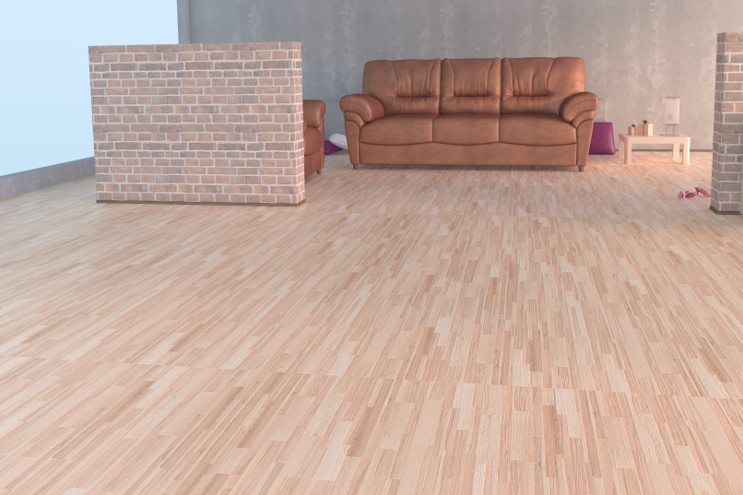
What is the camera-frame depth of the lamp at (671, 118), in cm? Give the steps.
Edge pixels: (671, 96), (670, 135)
Actual span across the line of sight ≈ 35.2 cm
Span in the image = √((671 - 670)² + (135 - 96)²) = 39 px
Focal length ≈ 820 px
Distance from the camera = focal length × actual span / span in the image = 820 × 35.2 / 39 = 740.1 cm
